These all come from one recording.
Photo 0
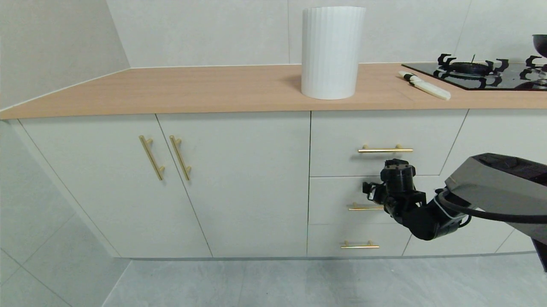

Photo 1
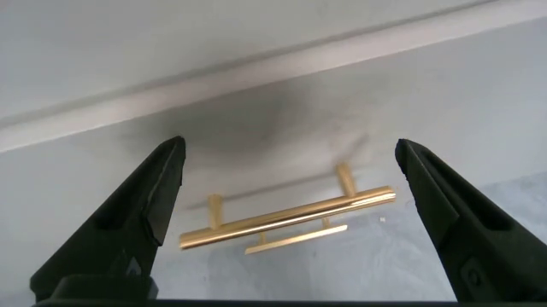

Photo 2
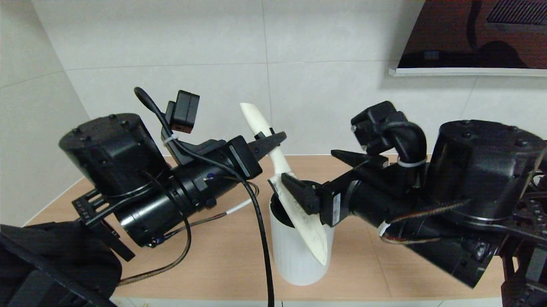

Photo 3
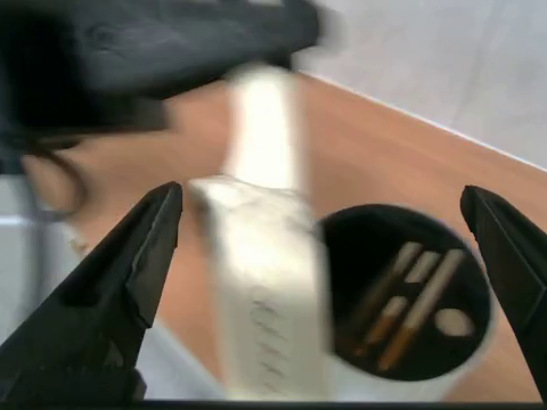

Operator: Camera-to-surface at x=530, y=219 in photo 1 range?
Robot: 21in
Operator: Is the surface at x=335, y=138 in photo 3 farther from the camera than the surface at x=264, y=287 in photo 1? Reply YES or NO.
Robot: YES
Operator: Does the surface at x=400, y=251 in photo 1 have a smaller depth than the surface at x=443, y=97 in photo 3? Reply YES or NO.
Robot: YES
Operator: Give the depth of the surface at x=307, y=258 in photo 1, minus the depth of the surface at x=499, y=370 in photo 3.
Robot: 8in
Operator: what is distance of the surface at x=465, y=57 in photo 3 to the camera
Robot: 23in
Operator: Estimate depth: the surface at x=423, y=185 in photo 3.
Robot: 23in
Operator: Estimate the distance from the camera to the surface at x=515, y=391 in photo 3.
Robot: 14in
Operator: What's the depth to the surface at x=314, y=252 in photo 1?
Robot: 23in
